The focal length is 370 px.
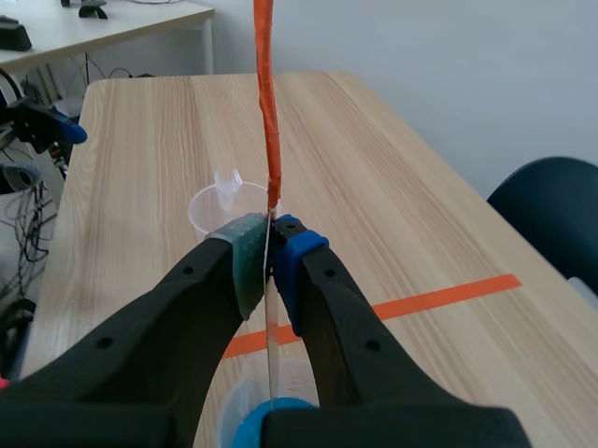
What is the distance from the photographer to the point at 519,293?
431 mm

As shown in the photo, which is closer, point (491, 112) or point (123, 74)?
point (491, 112)

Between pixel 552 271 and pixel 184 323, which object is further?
pixel 552 271

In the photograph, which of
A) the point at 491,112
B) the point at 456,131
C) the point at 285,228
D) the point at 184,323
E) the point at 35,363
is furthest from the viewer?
the point at 456,131

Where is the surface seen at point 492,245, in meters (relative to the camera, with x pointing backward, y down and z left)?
(-0.490, 0.031, -0.253)

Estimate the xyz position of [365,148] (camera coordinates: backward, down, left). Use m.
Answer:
(-0.645, -0.129, -0.107)

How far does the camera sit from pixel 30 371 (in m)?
0.320

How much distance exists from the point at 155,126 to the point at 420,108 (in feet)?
2.414

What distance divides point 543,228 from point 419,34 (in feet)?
2.083

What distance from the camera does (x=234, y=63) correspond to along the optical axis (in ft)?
4.296

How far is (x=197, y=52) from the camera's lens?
1315mm

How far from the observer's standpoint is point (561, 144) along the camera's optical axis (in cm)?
89.1

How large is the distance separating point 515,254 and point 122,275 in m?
0.487

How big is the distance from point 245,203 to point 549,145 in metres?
0.861

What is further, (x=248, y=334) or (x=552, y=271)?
(x=552, y=271)

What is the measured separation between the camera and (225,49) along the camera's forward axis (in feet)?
4.247

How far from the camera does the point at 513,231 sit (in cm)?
51.4

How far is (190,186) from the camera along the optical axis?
52.9cm

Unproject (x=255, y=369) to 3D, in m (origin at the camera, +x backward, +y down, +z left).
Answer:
(-0.339, 0.137, 0.046)

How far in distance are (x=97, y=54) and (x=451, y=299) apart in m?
1.785

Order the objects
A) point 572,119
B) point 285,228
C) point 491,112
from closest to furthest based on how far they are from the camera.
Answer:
point 285,228, point 572,119, point 491,112

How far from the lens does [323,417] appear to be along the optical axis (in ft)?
0.146

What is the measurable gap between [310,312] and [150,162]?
1.777 feet
